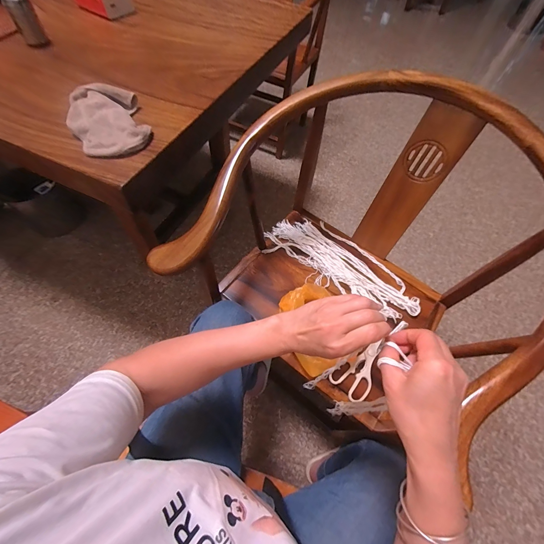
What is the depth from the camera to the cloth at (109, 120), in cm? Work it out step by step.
Opposite edges: (66, 125), (150, 126)
True span across the view ≈ 15.3 cm
Span in the image = sqrt((150 - 66)^2 + (126 - 125)^2) = 84 px
Focal length ≈ 270 px
Depth = focal length * true span / span in the image = 270 * 15.3 / 84 = 49.2 cm
